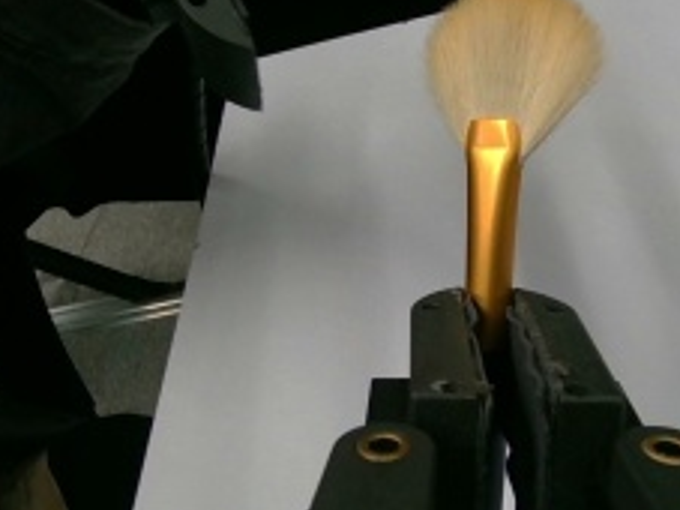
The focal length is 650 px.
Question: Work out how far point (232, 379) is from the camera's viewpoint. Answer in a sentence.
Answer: The image puts point (232, 379) at a depth of 275 mm.

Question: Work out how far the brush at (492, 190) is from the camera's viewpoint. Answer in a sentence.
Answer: The brush at (492, 190) lies at roughly 84 mm from the camera.

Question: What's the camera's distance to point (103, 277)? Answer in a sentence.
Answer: The range from the camera to point (103, 277) is 1341 mm.

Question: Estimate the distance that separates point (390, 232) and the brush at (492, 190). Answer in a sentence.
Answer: The brush at (492, 190) lies at a distance from point (390, 232) of about 230 mm.

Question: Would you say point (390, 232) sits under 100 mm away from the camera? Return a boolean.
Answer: False

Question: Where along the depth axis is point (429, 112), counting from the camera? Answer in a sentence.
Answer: From where the picture was taken, point (429, 112) is about 383 mm away.

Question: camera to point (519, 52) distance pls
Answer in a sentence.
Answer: From where the picture was taken, point (519, 52) is about 85 mm away.

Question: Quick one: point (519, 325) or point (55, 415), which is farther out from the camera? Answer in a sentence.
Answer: Between point (55, 415) and point (519, 325), the one lying at greater depth is point (55, 415).

